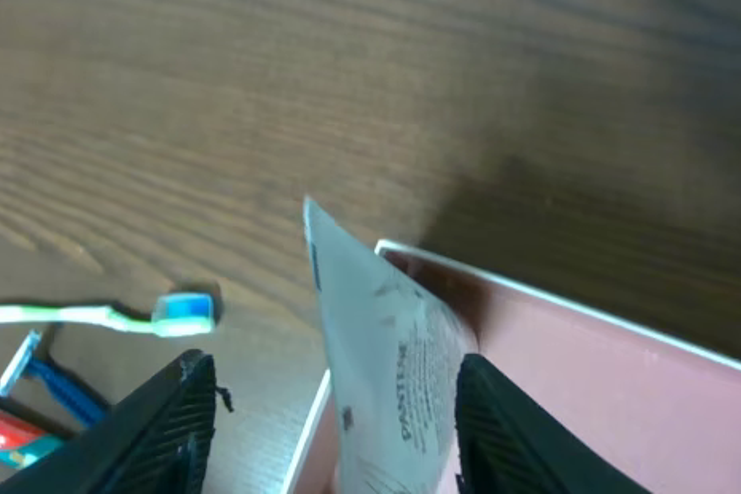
Judging by the camera image, is 'the gripper is not to the right of the blue handle' true or false?
false
Seen through the back of a slide of this image, which side holds the box near x=705, y=424, right or left?
left
To push the blue handle off the nearer of the photo's left and right edges, which side of it do I poke, left or right?
right
